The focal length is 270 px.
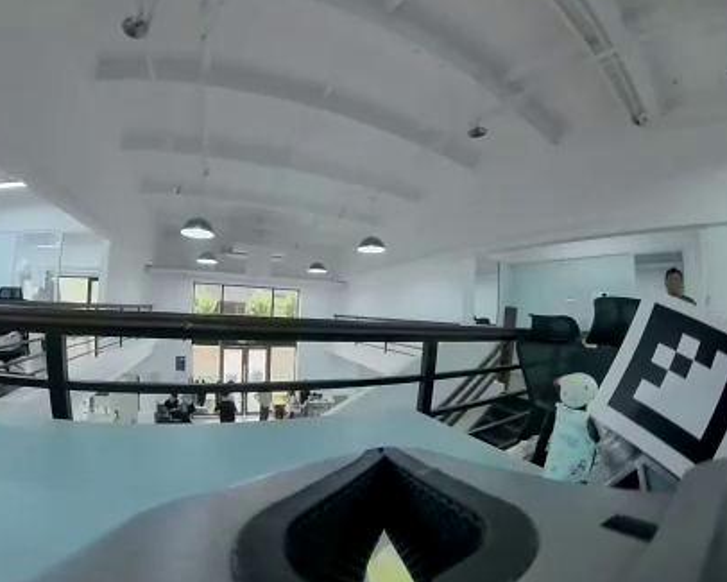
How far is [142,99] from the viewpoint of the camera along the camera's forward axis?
2.498 metres

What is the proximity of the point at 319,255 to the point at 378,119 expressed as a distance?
4.031 m

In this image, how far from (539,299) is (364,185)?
425.0 centimetres

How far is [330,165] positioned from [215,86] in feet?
8.042

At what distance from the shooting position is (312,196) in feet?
18.064

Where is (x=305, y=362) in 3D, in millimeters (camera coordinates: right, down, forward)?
(-1552, 1937, 6949)

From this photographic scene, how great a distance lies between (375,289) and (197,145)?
493.1 cm

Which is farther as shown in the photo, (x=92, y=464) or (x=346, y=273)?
(x=346, y=273)

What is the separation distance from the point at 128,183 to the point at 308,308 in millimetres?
4960

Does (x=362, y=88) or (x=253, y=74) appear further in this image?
(x=362, y=88)

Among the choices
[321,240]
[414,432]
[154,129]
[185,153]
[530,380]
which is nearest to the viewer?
[414,432]

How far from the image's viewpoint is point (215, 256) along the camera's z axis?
19.511ft

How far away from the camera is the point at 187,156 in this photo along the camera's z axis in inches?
149.28

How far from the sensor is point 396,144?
13.912 ft

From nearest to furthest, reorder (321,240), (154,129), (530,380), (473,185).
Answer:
(530,380)
(154,129)
(473,185)
(321,240)

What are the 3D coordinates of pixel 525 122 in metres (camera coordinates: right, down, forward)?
(2.362, -2.410, 3.374)

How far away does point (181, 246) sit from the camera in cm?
553.0

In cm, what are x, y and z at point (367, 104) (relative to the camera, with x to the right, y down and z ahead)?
(13.5, -262.1, 346.2)

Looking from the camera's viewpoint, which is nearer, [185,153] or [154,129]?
[154,129]

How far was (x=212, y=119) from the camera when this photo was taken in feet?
10.752

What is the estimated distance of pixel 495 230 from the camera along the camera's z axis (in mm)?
4470

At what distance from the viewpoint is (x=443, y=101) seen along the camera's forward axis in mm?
3293

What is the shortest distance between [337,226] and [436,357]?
5.883 meters
